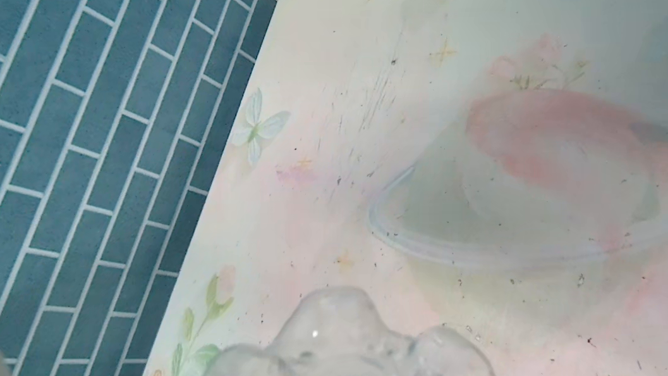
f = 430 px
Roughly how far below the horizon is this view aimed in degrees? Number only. 45
